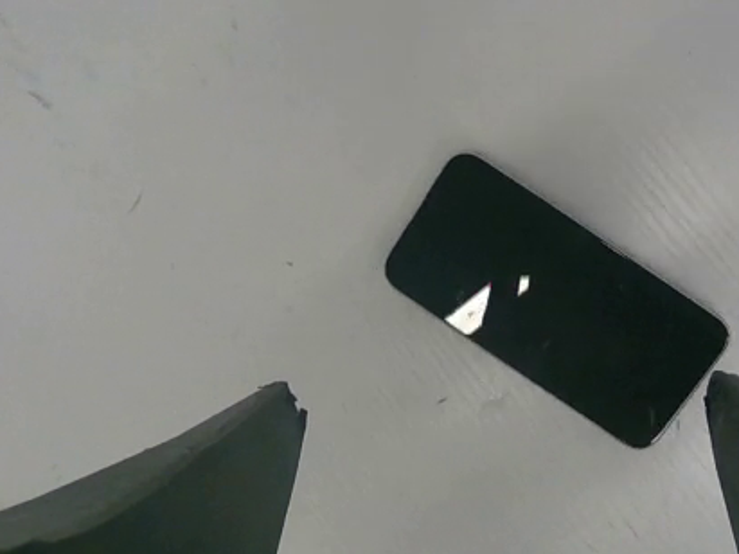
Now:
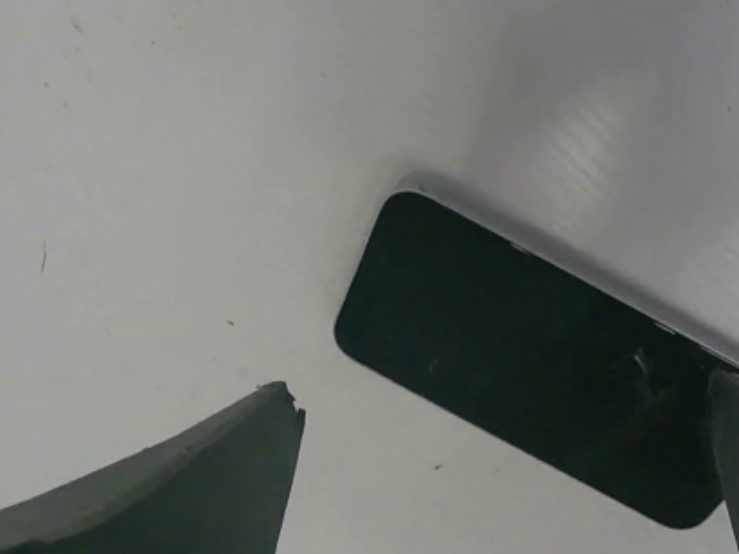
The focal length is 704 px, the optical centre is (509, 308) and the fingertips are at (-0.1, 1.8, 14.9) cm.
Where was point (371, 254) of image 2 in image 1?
[429, 202]
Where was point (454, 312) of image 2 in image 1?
[487, 250]
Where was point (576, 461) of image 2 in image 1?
[562, 379]
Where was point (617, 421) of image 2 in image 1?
[599, 342]
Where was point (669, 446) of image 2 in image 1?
[637, 363]
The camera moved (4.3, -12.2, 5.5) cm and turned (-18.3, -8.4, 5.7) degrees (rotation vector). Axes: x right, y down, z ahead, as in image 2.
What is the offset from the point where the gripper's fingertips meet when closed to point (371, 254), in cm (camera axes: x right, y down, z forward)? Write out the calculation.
Match in image 1: (429, 202)
Lens distortion: small
With the camera's turn undone = (429, 202) rotated by (18.3, 8.4, -5.7) degrees = (507, -42)
Parallax in y = -42 - 254 = -296 px
Pixels from centre = -42 - 308 = -350 px
Depth = (focal length · move down - pixels from centre · move ahead) / parallax = (704 · (-12.2) - (-350) · 5.5) / (-296) = (-8588.8 - (-1925)) / (-296) = -6663.8 / (-296) = 22.5 cm
Right of the camera = (x - centre x) · depth / focal length = (371 - 509) · 22.5 / 704 = -4.4 cm
Down from the camera = (y - centre y) · depth / focal length = (254 - 308) · 22.5 / 704 = -1.7 cm
Offset = (right, down, depth) - fingertips = (-4.4, -1.7, 22.5) - (-0.1, 1.8, 14.9) = (-4.3, -3.5, 7.6) cm
Between the fingers? no
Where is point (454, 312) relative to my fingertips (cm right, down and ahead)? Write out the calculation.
Match in image 1: (487, 250)
Lens distortion: small
With the camera's turn undone = (487, 250) rotated by (18.3, 8.4, -5.7) degrees = (576, 5)
Parallax in y = 5 - 312 = -307 px
Pixels from centre = 5 - 308 = -303 px
Depth = (focal length · move down - pixels from centre · move ahead) / parallax = (704 · (-12.2) - (-303) · 5.5) / (-307) = (-8588.8 - (-1666.5)) / (-307) = -6922.3 / (-307) = 22.5 cm
Right of the camera = (x - centre x) · depth / focal length = (454 - 509) · 22.5 / 704 = -1.8 cm
Down from the camera = (y - centre y) · depth / focal length = (312 - 308) · 22.5 / 704 = 0.1 cm
Offset = (right, down, depth) - fingertips = (-1.8, 0.1, 22.5) - (-0.1, 1.8, 14.9) = (-1.7, -1.7, 7.6) cm
Between the fingers? no
